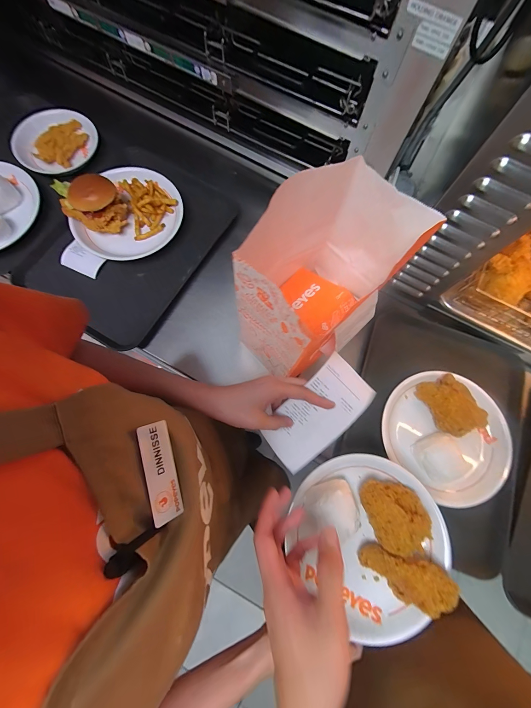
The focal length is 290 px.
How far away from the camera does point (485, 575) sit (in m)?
0.462

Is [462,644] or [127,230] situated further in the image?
[127,230]

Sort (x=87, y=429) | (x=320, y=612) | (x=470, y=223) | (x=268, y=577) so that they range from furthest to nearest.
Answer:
(x=470, y=223)
(x=268, y=577)
(x=320, y=612)
(x=87, y=429)

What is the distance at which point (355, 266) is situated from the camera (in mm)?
486

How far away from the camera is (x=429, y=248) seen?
0.458 metres

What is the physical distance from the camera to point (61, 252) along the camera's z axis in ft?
1.882

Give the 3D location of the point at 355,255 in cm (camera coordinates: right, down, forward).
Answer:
(14.4, -15.8, 46.3)

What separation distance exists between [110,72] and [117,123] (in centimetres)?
14.1

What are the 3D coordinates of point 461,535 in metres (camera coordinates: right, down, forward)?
(0.331, 0.305, 0.486)

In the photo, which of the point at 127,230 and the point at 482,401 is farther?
the point at 127,230

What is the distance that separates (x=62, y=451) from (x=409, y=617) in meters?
0.466

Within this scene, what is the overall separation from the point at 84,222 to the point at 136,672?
25.79 inches

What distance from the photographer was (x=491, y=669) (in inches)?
14.14

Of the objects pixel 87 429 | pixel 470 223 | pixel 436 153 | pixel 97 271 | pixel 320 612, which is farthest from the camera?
pixel 436 153

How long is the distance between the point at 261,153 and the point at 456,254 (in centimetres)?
48.3

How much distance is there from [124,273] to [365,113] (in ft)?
1.701

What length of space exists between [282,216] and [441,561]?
495mm

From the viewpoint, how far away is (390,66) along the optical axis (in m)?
0.418

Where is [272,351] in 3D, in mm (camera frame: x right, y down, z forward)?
(10, -3, 437)

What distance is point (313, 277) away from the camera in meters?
0.523

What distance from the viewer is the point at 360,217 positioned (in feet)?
1.290

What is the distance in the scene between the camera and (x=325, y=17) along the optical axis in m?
0.388

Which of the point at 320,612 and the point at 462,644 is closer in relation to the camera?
the point at 320,612
